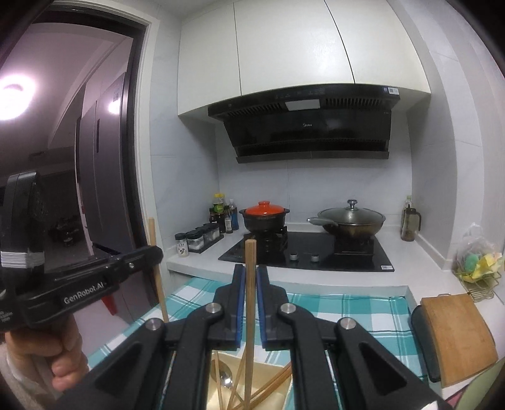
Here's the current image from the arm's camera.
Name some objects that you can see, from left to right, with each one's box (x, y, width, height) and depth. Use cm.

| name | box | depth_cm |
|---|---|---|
| seasoning jar | [186, 230, 19, 21] | 92.0 |
| seasoning jar | [201, 225, 13, 20] | 100.6 |
| seasoning jar | [204, 223, 16, 17] | 107.0 |
| black range hood | [208, 84, 192, 79] | 78.1 |
| metal spoon | [210, 360, 33, 43] | 26.2 |
| black gas stove | [219, 227, 175, 45] | 81.4 |
| black pot with orange lid | [239, 201, 51, 32] | 86.4 |
| glass pitcher | [401, 205, 20, 37] | 75.5 |

